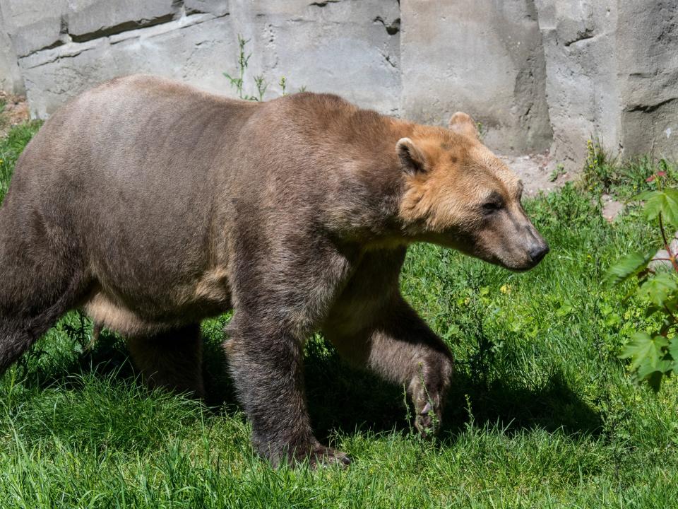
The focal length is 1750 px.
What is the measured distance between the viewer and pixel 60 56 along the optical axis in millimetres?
20766

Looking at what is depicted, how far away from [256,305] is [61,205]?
1757 mm

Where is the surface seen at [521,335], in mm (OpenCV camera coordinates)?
(1221, 541, 11687)

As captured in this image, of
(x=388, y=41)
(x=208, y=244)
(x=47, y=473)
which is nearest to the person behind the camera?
(x=47, y=473)

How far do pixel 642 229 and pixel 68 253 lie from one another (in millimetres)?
5209

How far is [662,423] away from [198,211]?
2.75m

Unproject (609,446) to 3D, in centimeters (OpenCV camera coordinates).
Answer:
(141, 100, 909)

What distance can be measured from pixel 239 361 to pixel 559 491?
179 centimetres

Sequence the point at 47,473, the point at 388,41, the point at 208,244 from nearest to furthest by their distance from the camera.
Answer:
the point at 47,473 < the point at 208,244 < the point at 388,41

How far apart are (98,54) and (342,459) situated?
12.2 metres

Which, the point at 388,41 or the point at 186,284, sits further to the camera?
the point at 388,41

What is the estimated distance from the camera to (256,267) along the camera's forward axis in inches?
351

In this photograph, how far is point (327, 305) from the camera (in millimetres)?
8992

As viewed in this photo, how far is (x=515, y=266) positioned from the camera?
8844 millimetres

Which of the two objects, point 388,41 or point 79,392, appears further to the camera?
point 388,41

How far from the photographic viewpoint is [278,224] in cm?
883

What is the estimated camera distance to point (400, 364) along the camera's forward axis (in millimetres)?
10086

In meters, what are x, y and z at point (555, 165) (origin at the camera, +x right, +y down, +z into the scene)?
(2.11, -0.87, 17.03)

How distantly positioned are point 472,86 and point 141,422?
28.5ft

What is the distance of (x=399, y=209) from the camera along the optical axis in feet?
29.1

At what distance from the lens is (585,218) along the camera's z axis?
14305 mm

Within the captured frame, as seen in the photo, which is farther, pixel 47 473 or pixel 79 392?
pixel 79 392

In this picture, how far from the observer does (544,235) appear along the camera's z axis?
1392cm
